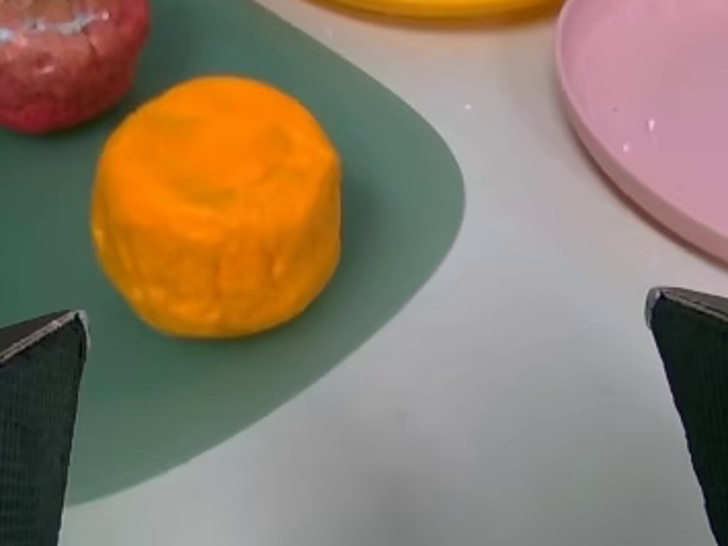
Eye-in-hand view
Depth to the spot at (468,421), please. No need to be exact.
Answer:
about 219 millimetres
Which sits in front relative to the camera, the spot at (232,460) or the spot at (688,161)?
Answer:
the spot at (232,460)
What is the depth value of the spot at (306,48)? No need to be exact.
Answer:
about 326 millimetres
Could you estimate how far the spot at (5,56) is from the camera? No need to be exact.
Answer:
about 244 millimetres
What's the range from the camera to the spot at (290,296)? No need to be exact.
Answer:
about 216 millimetres
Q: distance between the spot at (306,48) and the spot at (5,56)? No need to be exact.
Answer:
about 123 millimetres
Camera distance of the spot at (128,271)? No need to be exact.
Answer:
about 207 millimetres
